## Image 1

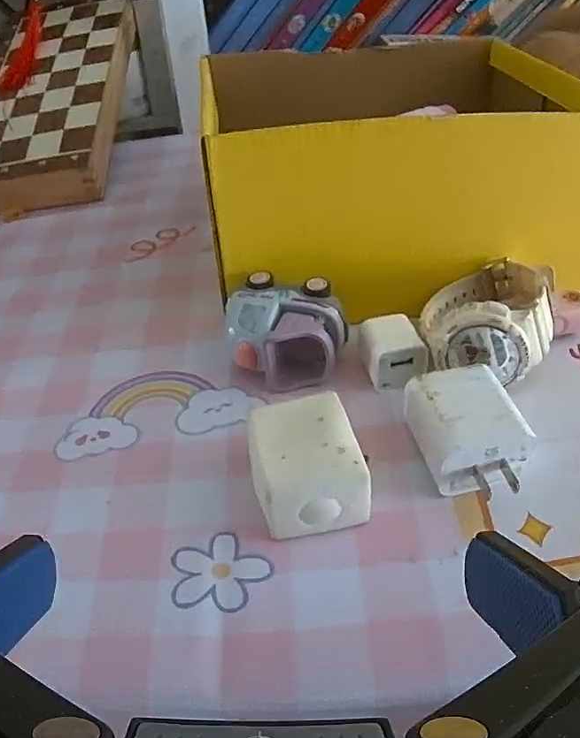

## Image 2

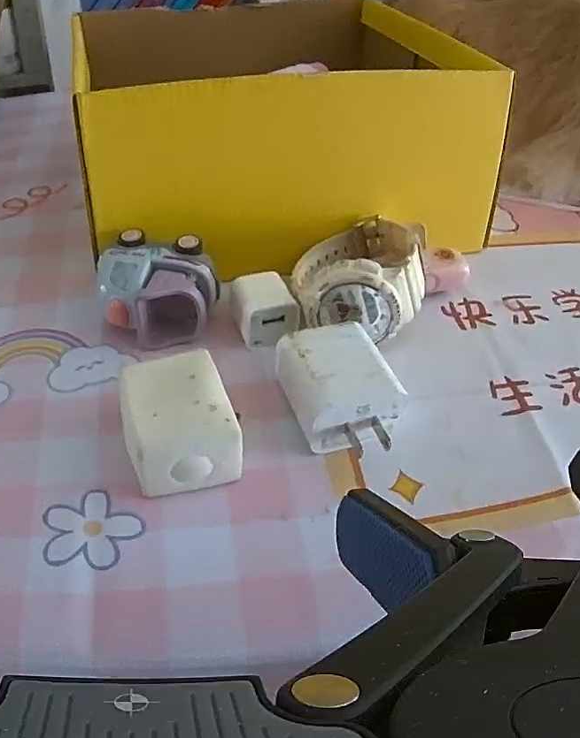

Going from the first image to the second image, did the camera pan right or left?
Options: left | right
right
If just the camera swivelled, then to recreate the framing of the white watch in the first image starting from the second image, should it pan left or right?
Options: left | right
left
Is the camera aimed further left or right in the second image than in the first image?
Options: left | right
right
